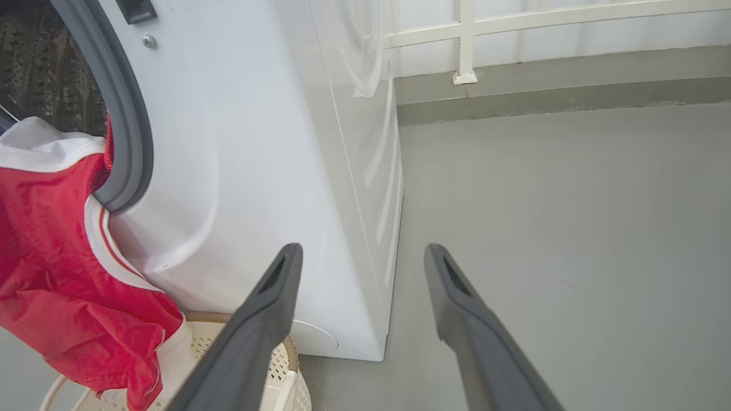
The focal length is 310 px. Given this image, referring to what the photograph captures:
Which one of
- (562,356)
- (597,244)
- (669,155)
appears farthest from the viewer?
(669,155)

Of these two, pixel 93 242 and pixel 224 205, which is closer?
pixel 224 205

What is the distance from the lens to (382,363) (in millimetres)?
449

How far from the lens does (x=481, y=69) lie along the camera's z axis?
1.133 m

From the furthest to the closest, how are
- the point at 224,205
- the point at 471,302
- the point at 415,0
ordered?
the point at 415,0 → the point at 224,205 → the point at 471,302

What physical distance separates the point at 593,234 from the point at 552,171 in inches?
8.36

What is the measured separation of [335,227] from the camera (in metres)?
0.258

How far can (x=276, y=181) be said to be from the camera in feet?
0.765

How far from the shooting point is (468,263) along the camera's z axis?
0.569 metres

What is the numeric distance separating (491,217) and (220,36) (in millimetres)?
601

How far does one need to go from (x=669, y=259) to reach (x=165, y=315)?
0.764 metres

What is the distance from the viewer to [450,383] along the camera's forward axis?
413 millimetres

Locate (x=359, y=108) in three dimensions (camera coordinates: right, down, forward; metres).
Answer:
(-0.007, -0.099, 0.325)

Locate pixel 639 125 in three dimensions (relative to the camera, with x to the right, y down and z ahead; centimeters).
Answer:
(71.5, -20.9, 82.5)

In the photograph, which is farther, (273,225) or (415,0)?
(415,0)

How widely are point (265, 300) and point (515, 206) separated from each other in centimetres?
68.1

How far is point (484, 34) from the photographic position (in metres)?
1.004

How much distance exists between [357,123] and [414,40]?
0.864 meters

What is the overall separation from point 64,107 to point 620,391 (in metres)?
0.949

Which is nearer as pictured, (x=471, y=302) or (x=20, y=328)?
(x=471, y=302)

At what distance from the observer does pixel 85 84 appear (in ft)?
1.788

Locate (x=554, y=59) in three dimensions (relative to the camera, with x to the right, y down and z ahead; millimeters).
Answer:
(643, -498, 1094)

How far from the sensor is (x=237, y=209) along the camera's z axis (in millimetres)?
259
